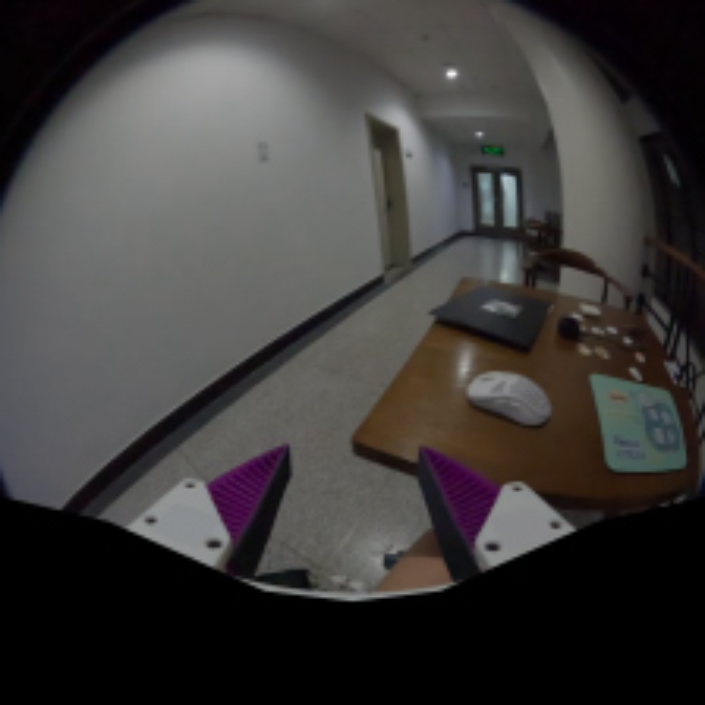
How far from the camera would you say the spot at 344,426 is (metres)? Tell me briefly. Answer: 1.40 m, roughly.
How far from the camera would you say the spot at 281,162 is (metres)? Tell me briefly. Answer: 1.61 m, roughly.
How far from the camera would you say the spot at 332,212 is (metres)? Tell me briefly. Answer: 2.25 m, roughly.
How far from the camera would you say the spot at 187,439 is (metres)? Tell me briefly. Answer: 1.37 m, roughly.
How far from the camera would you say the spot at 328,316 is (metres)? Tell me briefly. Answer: 2.57 m, roughly.
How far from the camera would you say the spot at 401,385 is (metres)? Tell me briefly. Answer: 0.40 m, roughly.
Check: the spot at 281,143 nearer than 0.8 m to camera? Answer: No.
